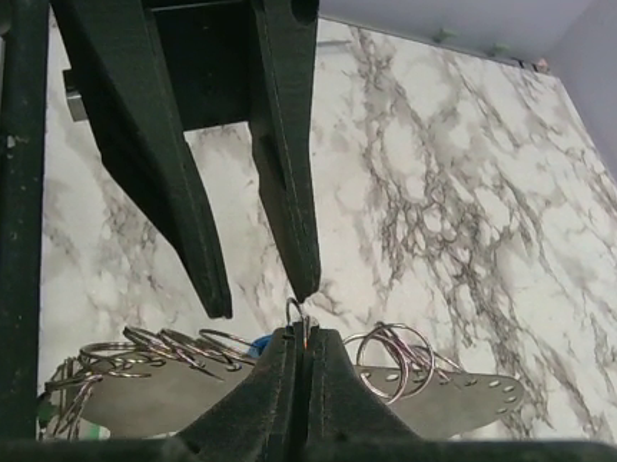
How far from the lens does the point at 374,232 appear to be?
536 mm

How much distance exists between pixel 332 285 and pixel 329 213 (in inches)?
3.02

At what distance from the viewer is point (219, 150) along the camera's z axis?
1.707ft

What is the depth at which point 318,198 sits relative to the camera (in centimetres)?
53.3

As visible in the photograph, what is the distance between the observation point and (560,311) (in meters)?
0.578

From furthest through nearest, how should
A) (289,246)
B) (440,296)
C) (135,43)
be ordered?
(440,296), (289,246), (135,43)

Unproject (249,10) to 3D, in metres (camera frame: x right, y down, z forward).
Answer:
(-0.016, -0.061, 0.160)

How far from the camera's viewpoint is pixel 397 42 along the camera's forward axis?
2.409ft

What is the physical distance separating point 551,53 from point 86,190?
763 mm

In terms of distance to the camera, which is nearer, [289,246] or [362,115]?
[289,246]

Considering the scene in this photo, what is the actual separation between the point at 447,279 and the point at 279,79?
41.8 cm

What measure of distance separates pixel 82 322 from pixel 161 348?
26.7 cm

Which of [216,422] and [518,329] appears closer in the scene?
[216,422]

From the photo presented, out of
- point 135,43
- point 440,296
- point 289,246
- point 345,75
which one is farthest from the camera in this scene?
point 345,75

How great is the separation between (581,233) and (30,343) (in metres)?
0.598

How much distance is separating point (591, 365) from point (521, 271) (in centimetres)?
11.9

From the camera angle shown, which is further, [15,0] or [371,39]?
[371,39]

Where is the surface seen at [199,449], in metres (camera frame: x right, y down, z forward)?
(-0.014, 0.028, 0.071)

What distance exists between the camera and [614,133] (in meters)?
0.786

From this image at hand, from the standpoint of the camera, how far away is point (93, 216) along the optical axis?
0.436 metres

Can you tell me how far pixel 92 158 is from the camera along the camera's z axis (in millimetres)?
465

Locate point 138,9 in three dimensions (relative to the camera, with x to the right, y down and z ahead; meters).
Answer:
(-0.041, -0.054, 0.142)

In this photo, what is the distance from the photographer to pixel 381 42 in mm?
719
